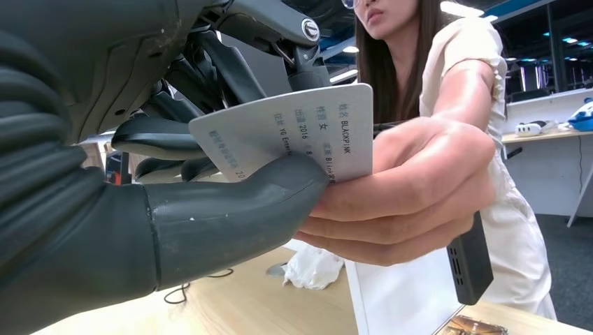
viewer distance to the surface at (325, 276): 61.5 cm
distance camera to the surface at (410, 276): 34.4 cm
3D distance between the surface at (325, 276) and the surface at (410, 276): 29.7 cm
